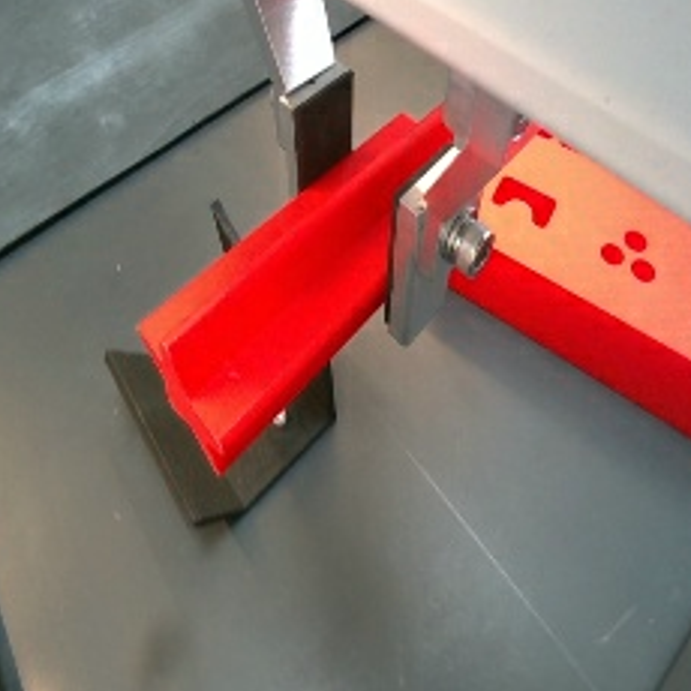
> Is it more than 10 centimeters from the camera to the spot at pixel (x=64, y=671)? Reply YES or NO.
YES
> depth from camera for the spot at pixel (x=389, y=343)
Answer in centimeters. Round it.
35 centimeters
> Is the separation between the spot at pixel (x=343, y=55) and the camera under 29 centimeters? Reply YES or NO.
NO
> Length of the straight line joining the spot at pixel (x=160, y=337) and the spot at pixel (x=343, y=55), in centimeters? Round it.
48 centimeters
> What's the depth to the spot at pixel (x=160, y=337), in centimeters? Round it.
11 centimeters
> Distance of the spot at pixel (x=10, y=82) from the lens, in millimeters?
407 millimeters
